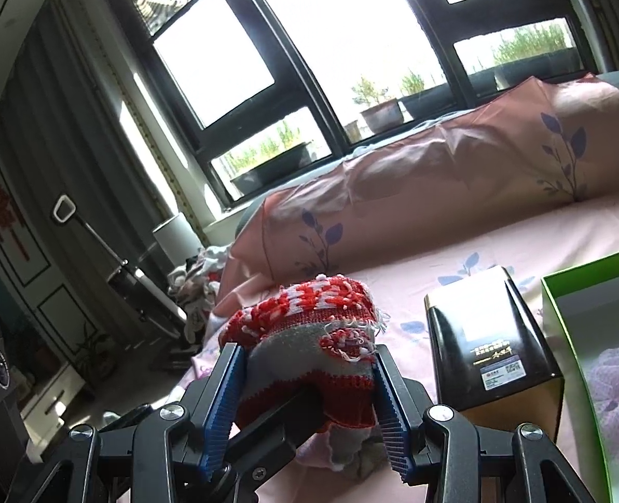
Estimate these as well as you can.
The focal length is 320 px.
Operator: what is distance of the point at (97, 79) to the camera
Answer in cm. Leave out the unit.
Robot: 117.3
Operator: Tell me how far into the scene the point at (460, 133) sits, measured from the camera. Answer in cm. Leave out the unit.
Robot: 60.0
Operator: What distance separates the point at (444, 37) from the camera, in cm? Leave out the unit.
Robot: 96.3
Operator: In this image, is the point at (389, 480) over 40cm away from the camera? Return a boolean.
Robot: False
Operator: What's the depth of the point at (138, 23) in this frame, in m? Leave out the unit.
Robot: 1.183
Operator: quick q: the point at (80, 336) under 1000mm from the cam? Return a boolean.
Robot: False
